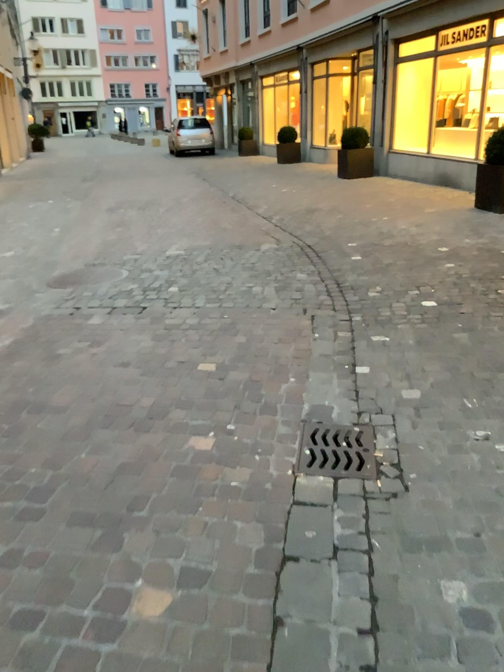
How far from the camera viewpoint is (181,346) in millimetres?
3422

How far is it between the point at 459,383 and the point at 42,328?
270 centimetres

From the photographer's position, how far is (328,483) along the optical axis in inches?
84.6

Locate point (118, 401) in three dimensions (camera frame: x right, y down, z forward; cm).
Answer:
(-66, 36, 276)

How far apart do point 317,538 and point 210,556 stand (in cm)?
36

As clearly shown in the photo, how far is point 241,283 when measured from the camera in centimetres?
473

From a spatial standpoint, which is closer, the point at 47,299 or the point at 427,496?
the point at 427,496

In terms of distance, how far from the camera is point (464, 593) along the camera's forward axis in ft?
5.26

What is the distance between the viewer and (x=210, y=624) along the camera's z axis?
5.00ft

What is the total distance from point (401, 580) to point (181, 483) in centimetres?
87

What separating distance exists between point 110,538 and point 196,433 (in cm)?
72

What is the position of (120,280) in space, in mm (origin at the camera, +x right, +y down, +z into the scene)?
(-1132, -415, 4867)

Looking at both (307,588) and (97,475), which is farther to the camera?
(97,475)

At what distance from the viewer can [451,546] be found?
178 cm

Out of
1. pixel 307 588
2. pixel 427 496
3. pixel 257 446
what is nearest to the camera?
pixel 307 588

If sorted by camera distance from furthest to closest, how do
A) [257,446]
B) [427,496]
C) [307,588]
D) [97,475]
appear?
[257,446] → [97,475] → [427,496] → [307,588]

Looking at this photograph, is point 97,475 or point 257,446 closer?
point 97,475

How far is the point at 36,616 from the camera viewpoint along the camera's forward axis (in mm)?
1548

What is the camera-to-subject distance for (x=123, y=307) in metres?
4.20

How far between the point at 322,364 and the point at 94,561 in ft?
5.84

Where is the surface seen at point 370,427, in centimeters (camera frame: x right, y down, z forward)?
(54, 45, 253)

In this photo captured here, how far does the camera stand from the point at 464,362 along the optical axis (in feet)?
10.2

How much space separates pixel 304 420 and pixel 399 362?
2.76ft
